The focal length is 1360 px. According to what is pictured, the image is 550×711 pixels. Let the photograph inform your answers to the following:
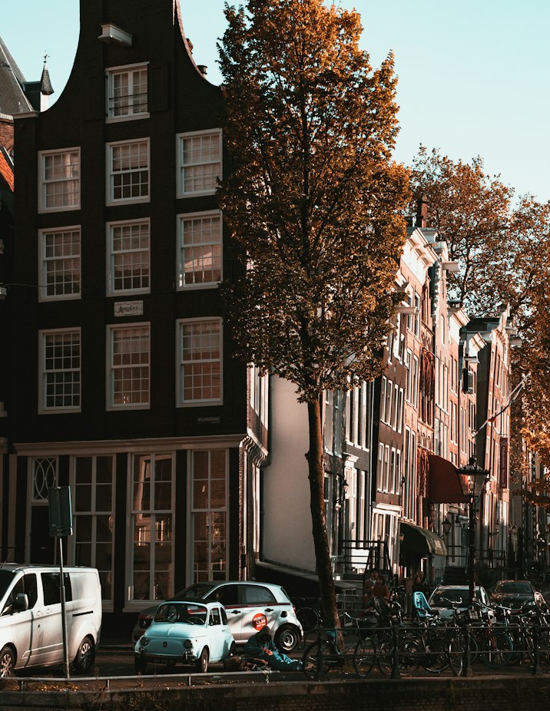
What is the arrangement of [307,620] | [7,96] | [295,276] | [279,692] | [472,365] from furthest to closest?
1. [472,365]
2. [7,96]
3. [307,620]
4. [295,276]
5. [279,692]

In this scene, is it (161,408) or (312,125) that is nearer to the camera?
(312,125)

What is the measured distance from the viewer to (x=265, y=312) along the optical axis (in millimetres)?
29767

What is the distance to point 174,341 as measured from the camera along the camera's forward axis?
1530 inches

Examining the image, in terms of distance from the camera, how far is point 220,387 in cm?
3809

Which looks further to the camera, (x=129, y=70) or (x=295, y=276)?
(x=129, y=70)

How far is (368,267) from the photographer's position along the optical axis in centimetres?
2959

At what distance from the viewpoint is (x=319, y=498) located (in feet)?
96.8

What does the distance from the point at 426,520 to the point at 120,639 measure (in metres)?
29.1

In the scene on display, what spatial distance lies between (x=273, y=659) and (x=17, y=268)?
19.5 m

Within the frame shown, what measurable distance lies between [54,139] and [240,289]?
43.6ft

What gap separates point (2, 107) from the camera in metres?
54.2

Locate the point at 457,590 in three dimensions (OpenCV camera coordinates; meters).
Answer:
(4.90, 6.31, 36.50)

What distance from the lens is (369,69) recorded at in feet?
97.3

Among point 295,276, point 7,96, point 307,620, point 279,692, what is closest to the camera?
point 279,692

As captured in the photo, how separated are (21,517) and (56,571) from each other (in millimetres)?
15662

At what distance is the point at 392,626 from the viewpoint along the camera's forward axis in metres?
24.5

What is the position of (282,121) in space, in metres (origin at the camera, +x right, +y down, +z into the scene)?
(0.16, -5.15, 29.93)

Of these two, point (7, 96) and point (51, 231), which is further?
point (7, 96)

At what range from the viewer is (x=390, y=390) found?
53358 millimetres

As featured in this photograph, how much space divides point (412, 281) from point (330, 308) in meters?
28.5

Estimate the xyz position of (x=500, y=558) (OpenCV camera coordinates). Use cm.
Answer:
(1280, 1154, 7707)

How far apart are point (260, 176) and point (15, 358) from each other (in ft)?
45.0
